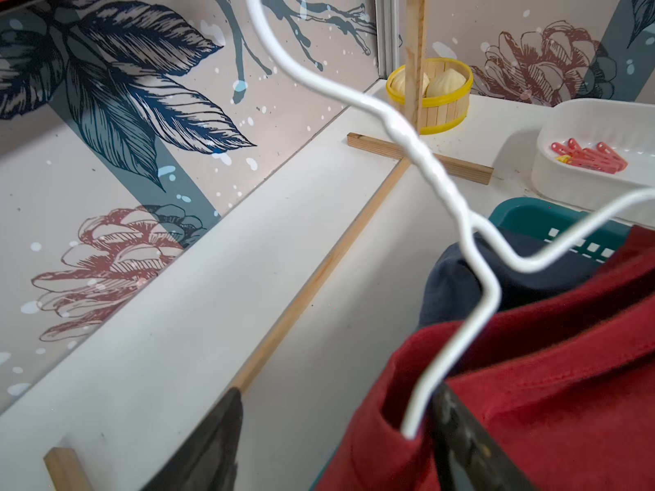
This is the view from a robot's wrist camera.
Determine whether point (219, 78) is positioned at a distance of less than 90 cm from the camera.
Yes.

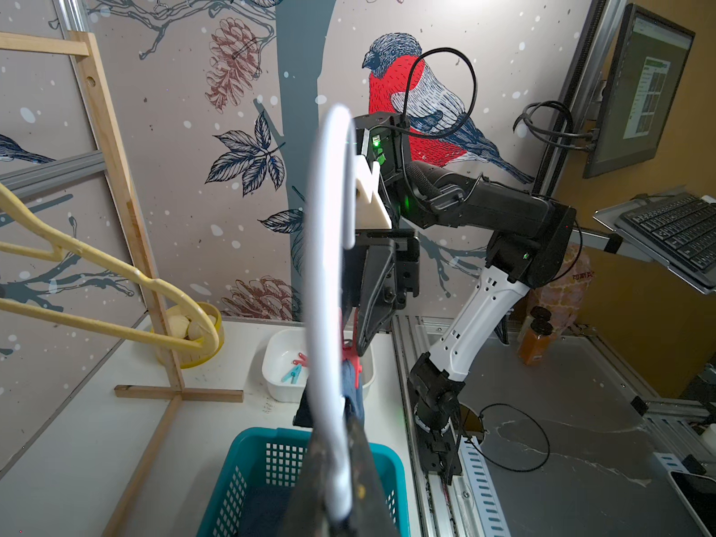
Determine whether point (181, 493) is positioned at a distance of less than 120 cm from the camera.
Yes.

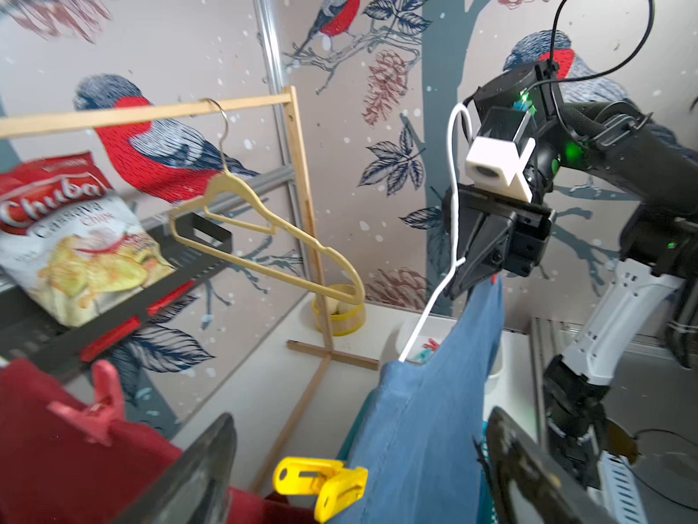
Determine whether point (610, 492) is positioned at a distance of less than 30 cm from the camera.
No.

